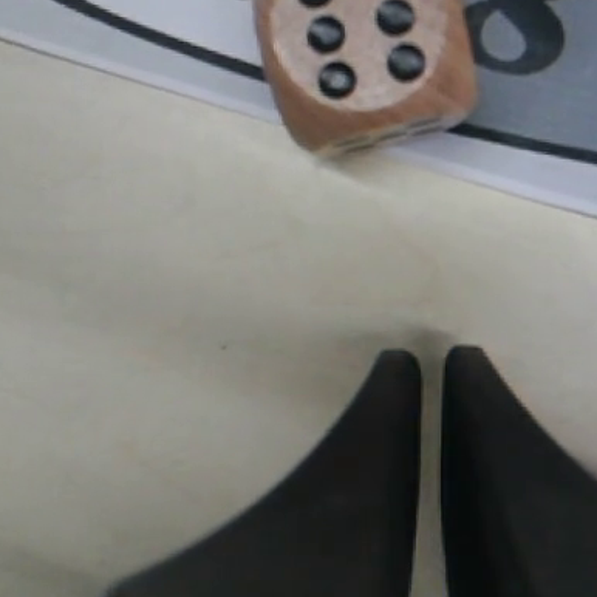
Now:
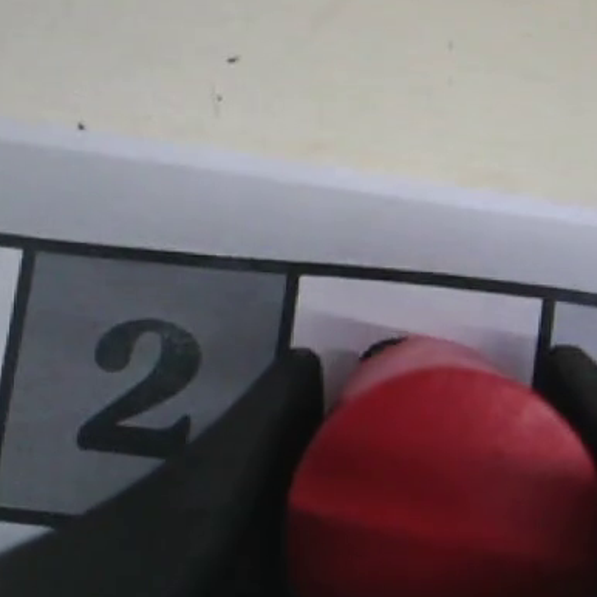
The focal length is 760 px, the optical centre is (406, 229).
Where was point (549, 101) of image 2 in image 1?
out of view
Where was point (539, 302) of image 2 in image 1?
out of view
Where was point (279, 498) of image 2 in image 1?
on the gripper
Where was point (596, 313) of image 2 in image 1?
out of view
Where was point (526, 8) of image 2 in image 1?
out of view
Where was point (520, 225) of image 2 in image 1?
out of view
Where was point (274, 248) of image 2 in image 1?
out of view
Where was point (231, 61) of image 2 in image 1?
out of view
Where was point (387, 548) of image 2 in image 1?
out of view
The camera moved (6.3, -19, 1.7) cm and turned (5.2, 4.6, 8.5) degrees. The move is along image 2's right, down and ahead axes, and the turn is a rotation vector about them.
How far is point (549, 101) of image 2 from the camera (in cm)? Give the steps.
Same point in image 1: out of view, so can't triangulate
Depth by eye ~ 14.1 cm
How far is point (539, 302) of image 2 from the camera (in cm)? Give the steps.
Same point in image 1: out of view, so can't triangulate
Depth by eye ~ 13.7 cm
